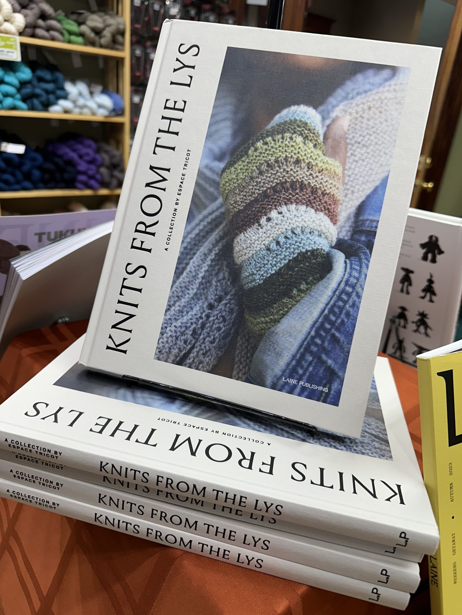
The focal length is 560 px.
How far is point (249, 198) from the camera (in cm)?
41.1
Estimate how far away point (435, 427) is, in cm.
35.3
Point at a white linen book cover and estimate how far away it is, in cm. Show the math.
Position in the image: (262, 217)
Edge pixels: (213, 395), (315, 36)
Span in the image = sqrt((315 - 213)**2 + (395 - 36)**2) = 373 px
True span ~ 27.3 cm
Distance from the camera = focal length * true span / span in the image = 560 * 27.3 / 373 = 41.0 cm
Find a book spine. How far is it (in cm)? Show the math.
Position in the image: (124, 194)
Edge pixels: (85, 364), (166, 22)
Span in the image = sqrt((166 - 85)**2 + (364 - 22)**2) = 351 px
True span ~ 27.0 cm
Distance from the camera = focal length * true span / span in the image = 560 * 27.0 / 351 = 43.1 cm
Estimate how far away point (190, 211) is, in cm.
42.0
